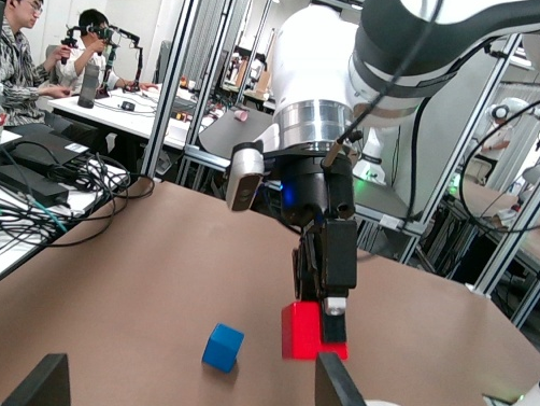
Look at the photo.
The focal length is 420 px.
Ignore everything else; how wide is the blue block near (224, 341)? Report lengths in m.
0.047 m
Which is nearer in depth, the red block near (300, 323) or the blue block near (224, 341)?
the red block
